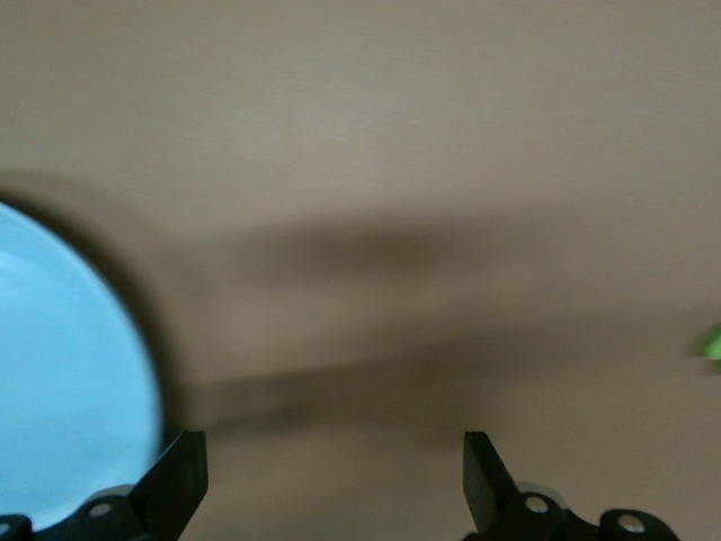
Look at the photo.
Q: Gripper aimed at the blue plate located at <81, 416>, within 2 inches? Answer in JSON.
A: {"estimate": false}
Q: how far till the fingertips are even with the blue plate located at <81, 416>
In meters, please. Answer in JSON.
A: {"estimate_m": 0.04}
